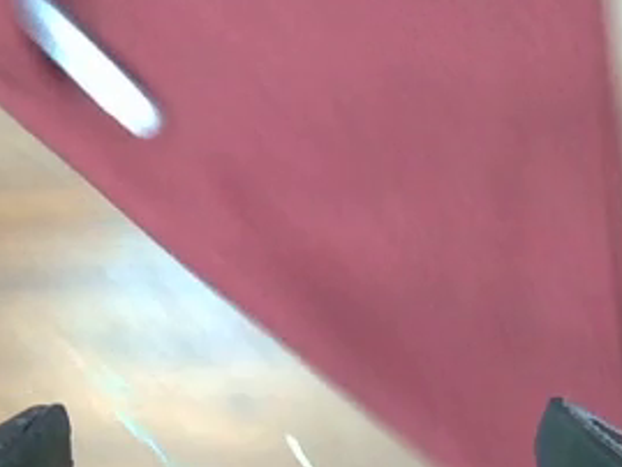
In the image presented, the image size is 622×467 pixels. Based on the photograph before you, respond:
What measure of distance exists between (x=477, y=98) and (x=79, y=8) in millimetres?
128

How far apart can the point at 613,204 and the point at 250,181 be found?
107 mm

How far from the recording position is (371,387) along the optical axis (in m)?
0.284

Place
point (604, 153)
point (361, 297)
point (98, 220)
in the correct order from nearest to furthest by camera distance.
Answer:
point (604, 153), point (361, 297), point (98, 220)

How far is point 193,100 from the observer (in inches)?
11.21

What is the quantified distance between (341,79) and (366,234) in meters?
0.046

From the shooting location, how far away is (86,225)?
1.009ft

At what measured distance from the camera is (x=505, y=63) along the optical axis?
0.837 feet

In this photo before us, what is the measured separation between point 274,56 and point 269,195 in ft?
0.135

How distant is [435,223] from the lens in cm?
26.7

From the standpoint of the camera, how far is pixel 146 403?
1.030 ft

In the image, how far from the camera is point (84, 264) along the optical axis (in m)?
0.311

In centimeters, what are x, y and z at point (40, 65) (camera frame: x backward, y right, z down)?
(-29.1, -8.5, -5.2)

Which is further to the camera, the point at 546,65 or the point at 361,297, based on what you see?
the point at 361,297

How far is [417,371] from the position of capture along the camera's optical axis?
10.90 inches

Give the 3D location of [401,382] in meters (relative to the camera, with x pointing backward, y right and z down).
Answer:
(-0.280, 0.028, 0.046)

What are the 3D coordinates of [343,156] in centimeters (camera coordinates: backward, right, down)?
(-27.3, 1.0, -2.2)

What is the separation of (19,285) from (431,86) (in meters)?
0.161

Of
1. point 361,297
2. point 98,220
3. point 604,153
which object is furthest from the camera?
point 98,220

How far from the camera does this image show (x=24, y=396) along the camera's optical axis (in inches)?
13.00

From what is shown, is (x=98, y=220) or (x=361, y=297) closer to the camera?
(x=361, y=297)

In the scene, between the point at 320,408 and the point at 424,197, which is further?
the point at 320,408

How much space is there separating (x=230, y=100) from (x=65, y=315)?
99mm
